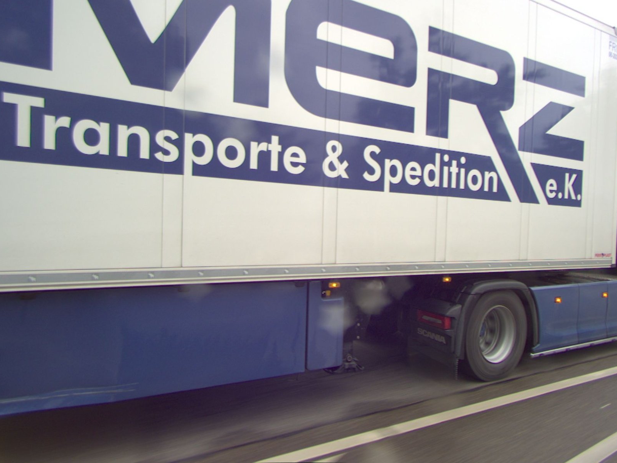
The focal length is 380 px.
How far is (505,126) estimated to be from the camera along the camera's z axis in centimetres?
393

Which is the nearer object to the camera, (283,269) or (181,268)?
(181,268)

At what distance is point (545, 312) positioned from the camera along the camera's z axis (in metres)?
4.36

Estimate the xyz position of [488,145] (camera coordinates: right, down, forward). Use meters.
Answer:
(1.80, -0.83, 3.82)

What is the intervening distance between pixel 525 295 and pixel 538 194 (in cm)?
108

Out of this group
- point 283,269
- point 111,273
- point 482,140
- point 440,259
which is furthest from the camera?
point 482,140

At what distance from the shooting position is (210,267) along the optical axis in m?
2.60

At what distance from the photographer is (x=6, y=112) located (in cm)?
210

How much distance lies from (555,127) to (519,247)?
141 centimetres

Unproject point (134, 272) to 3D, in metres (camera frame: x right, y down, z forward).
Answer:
(-1.08, 0.25, 2.35)

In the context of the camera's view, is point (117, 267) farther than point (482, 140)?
No

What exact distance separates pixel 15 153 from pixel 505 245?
417cm

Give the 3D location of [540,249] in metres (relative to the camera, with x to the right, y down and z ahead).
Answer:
(2.57, 0.19, 4.23)

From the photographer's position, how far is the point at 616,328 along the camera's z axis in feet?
17.1

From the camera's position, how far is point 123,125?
2.35m

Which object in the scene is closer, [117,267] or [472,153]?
[117,267]

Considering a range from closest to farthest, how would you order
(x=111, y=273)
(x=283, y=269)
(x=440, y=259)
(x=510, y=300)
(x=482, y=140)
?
(x=111, y=273) < (x=283, y=269) < (x=440, y=259) < (x=482, y=140) < (x=510, y=300)

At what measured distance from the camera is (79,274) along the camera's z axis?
223 cm

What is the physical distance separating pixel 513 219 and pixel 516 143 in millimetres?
779

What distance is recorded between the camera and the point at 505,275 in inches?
162

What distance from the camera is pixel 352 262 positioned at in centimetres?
314

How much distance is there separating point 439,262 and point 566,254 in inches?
77.0

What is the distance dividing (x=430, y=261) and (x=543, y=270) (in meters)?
1.76
